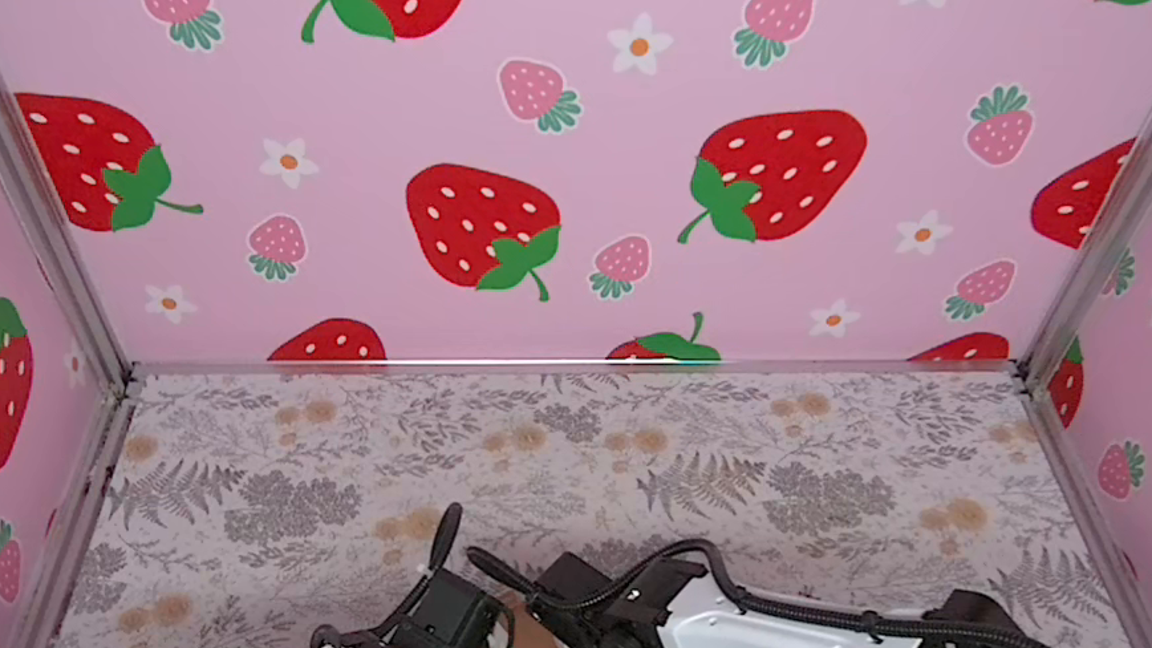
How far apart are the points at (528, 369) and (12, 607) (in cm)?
64.5
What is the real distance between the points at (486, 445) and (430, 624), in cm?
43.6
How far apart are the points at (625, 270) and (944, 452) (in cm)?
43.5
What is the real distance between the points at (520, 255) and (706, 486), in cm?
34.7
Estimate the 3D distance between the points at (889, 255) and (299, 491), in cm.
74.8
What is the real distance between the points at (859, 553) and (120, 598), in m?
0.795
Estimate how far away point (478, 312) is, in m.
1.198
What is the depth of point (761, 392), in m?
1.215
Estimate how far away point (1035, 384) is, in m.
1.260
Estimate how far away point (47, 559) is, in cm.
110.6
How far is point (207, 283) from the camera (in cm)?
116.1
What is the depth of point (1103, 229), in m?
1.096
